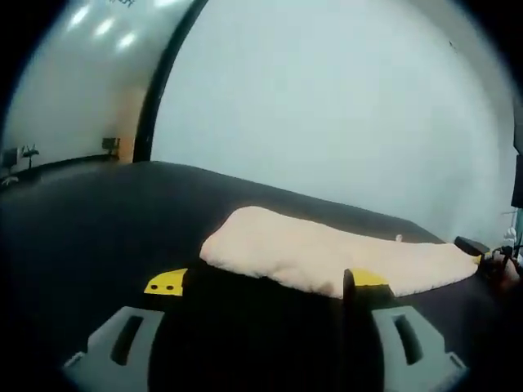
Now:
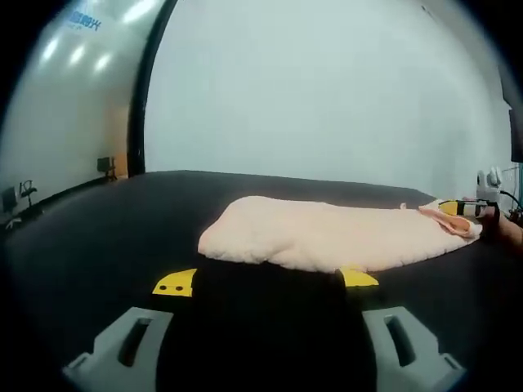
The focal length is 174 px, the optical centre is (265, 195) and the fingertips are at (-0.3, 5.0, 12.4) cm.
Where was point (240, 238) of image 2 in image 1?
[242, 250]
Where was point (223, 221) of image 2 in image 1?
[226, 229]
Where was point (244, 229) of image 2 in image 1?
[249, 243]
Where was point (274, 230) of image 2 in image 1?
[277, 248]
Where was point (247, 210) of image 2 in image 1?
[250, 221]
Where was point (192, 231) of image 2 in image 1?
[193, 233]
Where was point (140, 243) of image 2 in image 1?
[140, 237]
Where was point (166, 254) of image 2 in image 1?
[166, 253]
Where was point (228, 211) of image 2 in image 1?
[232, 219]
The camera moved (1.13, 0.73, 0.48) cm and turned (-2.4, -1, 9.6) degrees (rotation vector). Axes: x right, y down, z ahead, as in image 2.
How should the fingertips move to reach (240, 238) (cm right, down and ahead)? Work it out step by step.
Match in image 1: (242, 250)
Lens distortion: small
Corrected for the turn = (242, 250) rotated by (2.4, 1, -9.6) degrees = (254, 245)
Shift in x = 254 - 240 = 14 px
Pixels from centre = 254 - 265 = -11 px
Depth = (focal length * move right - pixels from centre * move ahead) / shift = (174 * 1.13 - (-11) * 0.48) / 14 = (196.62 - (-5.28)) / 14 = 201.9 / 14 = 14.4 cm
Right of the camera = (x - centre x) * depth / focal length = (240 - 265) * 14.4 / 174 = -2.1 cm
Down from the camera = (y - centre y) * depth / focal length = (238 - 195) * 14.4 / 174 = 3.6 cm
Offset = (right, down, depth) - fingertips = (-2.1, 3.6, 14.4) - (-0.3, 5.0, 12.4) = (-1.8, -1.4, 2.0) cm
Between the fingers? no
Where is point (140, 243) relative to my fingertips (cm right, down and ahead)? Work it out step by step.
Match in image 1: (140, 237)
Lens distortion: too large to triangulate
Estimated depth: about 14.3 cm
Right of the camera: about -13.2 cm
Down from the camera: about 5.1 cm
Offset = (right, down, depth) - fingertips = (-13.2, 5.1, 14.3) - (-0.3, 5.0, 12.4) = (-12.9, 0.1, 1.9) cm
Between the fingers? no
